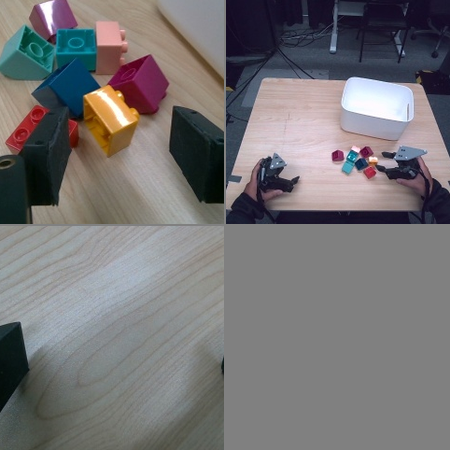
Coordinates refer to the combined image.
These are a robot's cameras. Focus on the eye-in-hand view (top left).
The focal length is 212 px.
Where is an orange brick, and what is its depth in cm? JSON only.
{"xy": [109, 120], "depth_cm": 12.0}
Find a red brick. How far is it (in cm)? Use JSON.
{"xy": [28, 125], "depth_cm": 12.7}
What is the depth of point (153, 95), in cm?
14.8
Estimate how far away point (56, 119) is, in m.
0.087
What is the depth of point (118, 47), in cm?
15.9
